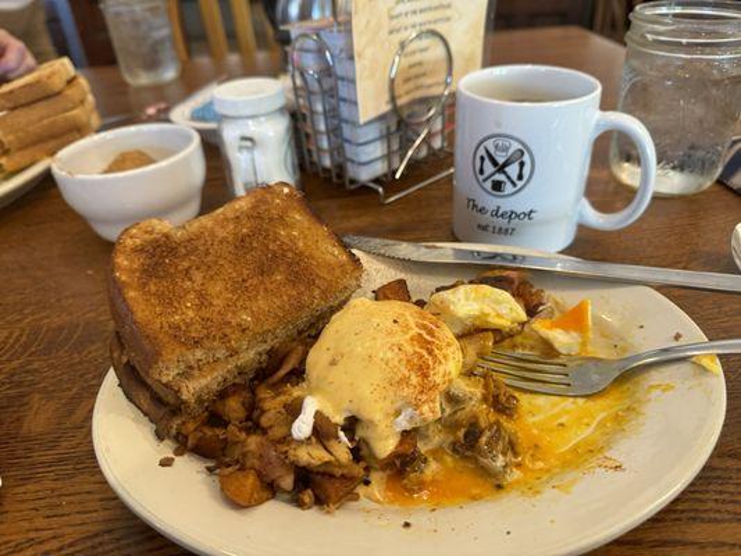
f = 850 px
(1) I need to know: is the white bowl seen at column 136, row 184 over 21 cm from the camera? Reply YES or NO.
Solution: YES
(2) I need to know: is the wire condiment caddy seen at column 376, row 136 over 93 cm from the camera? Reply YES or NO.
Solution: NO
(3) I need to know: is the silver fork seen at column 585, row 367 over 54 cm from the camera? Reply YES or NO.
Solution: NO
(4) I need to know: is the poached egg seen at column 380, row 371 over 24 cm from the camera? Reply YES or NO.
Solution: YES
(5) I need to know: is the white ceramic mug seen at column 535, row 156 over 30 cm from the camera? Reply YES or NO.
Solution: YES
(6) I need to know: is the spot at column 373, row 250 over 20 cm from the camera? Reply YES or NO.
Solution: YES
